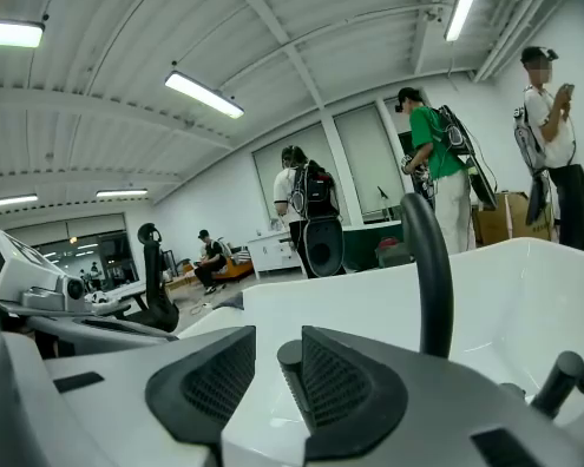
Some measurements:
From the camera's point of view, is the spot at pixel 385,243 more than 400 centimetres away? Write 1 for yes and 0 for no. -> 0
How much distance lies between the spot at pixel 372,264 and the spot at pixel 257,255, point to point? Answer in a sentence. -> The distance is about 195 centimetres.
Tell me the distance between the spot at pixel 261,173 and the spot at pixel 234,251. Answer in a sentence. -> I get 185 centimetres.
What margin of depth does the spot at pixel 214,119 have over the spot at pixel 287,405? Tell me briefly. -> Close to 192 centimetres.
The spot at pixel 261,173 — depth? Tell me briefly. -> Roughly 360 centimetres.
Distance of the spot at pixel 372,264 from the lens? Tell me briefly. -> Looks like 238 centimetres.
